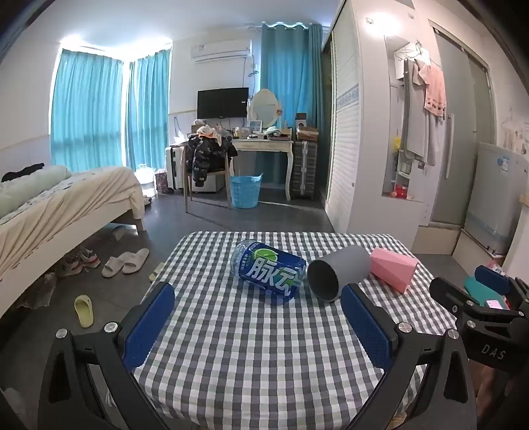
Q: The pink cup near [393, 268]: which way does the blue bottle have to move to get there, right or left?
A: Right.
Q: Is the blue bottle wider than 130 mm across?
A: No.
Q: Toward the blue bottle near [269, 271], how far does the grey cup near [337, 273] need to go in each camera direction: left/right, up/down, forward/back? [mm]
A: Left 96 mm, up 1 mm, forward 25 mm.
